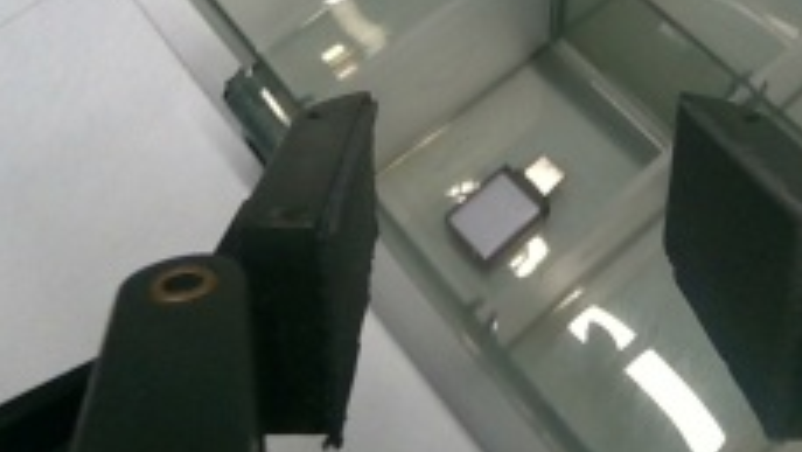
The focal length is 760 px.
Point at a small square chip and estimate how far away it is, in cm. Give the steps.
Location: (495, 218)
Endpoints: (487, 181), (533, 233)
Apparent span = √((533 − 487)² + (233 − 181)²) = 69 px
Actual span ≈ 1.5 cm
Distance = focal length × actual span ÷ apparent span = 760 × 1.5 ÷ 69 = 16.5 cm
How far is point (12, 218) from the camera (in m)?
0.18
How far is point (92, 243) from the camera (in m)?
0.18
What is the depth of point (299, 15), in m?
0.19
